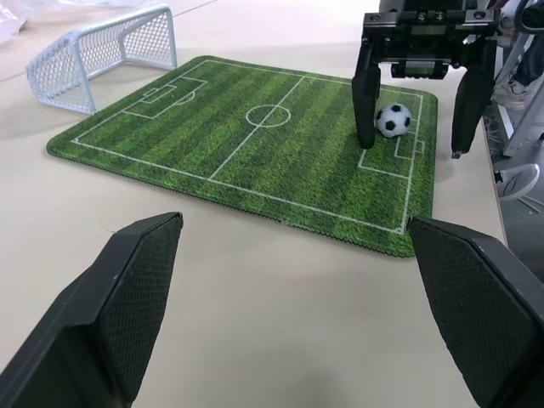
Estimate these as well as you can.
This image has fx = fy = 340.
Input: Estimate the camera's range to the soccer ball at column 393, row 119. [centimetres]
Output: About 21.7cm
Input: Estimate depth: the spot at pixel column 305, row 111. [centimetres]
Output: About 25.3cm
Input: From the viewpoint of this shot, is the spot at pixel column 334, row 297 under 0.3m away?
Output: Yep
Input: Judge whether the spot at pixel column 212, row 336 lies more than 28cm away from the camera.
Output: Nope
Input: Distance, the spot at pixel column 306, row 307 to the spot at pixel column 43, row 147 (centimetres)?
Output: About 20.2cm
